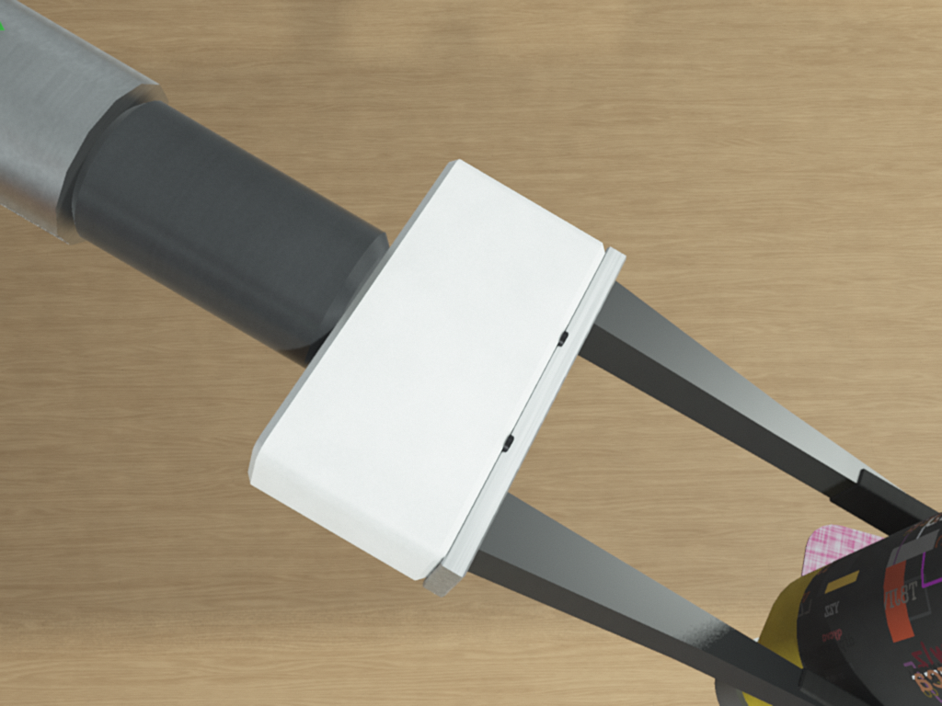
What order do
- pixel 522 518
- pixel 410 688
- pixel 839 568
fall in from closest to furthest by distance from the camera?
pixel 522 518 → pixel 839 568 → pixel 410 688

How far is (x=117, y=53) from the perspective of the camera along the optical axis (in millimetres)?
1782

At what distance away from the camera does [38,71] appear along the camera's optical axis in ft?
0.770

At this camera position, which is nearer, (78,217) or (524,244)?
(78,217)

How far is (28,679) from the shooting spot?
4.344 feet

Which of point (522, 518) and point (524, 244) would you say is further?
point (524, 244)

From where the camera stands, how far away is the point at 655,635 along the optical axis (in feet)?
0.768

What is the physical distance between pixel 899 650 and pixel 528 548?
3.44 inches

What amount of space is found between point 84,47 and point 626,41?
1675 mm

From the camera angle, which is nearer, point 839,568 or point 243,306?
point 243,306

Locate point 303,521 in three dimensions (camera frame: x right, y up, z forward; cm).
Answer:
(-23.8, -24.0, 141.9)

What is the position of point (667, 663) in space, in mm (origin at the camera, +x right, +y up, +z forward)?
(263, -416, 1341)

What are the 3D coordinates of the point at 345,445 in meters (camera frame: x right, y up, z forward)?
(-0.028, -0.021, 0.225)

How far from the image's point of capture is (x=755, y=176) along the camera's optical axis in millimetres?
1681

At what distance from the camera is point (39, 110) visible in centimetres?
23.2

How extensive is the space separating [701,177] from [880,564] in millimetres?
1506

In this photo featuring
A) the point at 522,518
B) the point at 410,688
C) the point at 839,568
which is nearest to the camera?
the point at 522,518

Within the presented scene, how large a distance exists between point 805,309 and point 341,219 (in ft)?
4.730

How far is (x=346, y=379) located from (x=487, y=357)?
3.6 centimetres

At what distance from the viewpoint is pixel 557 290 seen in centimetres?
25.9

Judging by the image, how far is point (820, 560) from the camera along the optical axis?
495mm

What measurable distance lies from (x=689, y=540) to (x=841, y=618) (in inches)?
47.29

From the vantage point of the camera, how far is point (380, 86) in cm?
175.5
